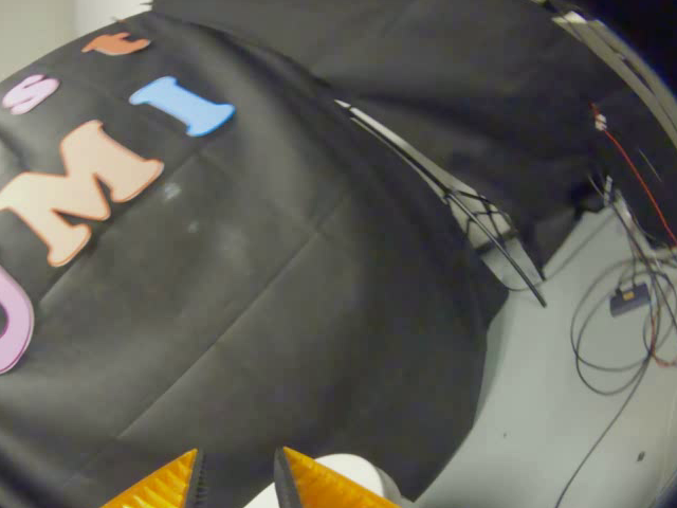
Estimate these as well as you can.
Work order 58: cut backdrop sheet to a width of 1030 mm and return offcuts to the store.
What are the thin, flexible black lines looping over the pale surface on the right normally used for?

They are normally used to carry electrical power or signals between devices.

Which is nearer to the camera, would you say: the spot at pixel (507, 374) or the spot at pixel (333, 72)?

The spot at pixel (507, 374)

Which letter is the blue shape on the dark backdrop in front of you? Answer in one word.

I

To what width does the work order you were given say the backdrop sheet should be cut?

1030 mm

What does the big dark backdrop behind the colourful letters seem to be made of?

Black fabric or sheeting

